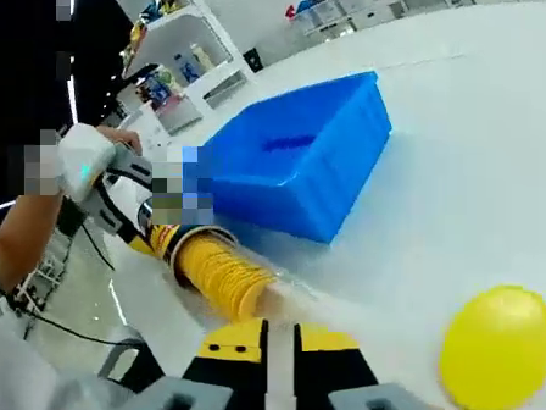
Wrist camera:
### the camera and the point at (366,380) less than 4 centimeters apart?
no

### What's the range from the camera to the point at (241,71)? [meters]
It's 1.199 meters away.

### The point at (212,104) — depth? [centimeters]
Roughly 125.1 centimeters from the viewpoint.

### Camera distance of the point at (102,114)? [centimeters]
Approximately 517.2 centimeters.

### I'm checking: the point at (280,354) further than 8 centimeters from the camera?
yes

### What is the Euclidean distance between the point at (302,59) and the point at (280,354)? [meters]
1.024 meters

